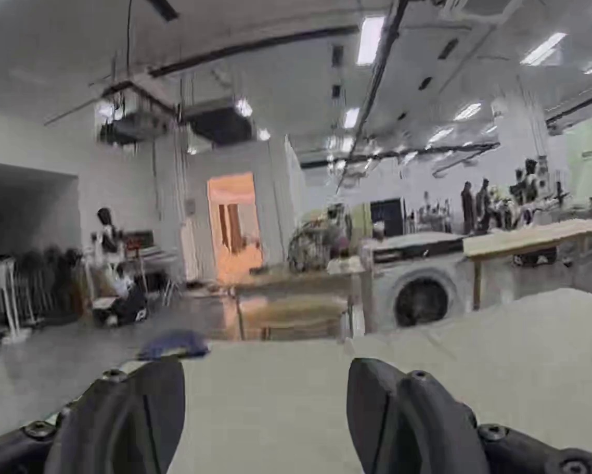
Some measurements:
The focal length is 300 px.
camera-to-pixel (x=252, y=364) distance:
1.0 meters
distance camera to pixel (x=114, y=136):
5.2 meters
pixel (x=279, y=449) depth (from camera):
0.5 meters
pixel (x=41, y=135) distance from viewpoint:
3.3 meters
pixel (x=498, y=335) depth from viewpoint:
0.9 meters
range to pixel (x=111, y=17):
3.7 meters
